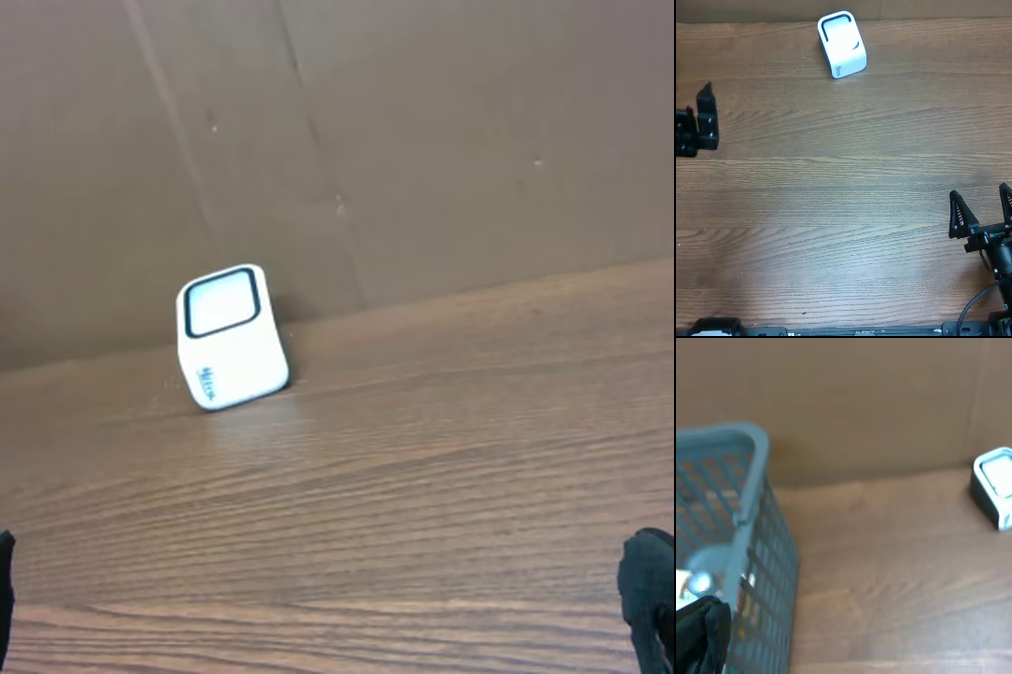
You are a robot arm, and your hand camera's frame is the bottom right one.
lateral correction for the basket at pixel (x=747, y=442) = left
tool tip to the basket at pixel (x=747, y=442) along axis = 13.0in
